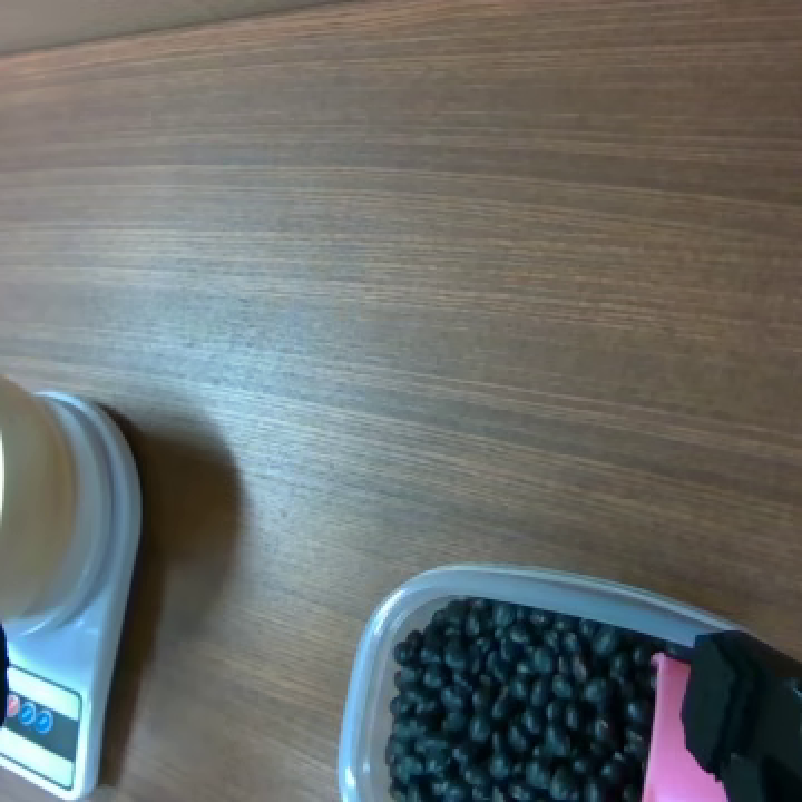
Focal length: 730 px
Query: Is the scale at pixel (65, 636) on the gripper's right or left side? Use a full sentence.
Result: Relative to the end effector, the scale at pixel (65, 636) falls on the left.
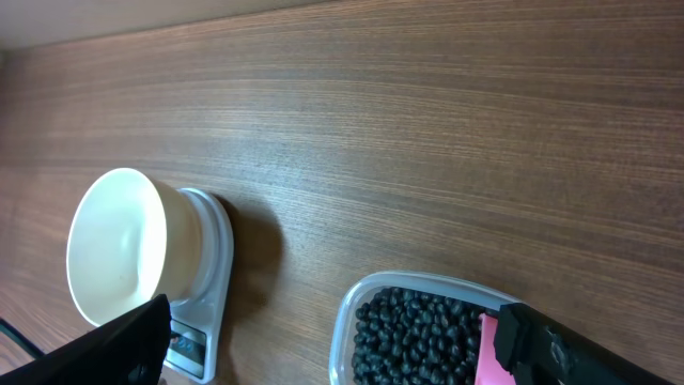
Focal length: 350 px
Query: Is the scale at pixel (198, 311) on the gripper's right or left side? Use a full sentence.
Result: Relative to the end effector, the scale at pixel (198, 311) falls on the left.
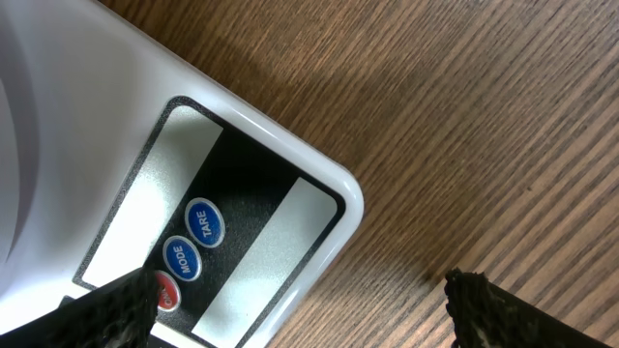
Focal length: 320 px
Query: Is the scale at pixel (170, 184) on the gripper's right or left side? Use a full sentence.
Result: Relative to the end effector, the scale at pixel (170, 184) falls on the left.
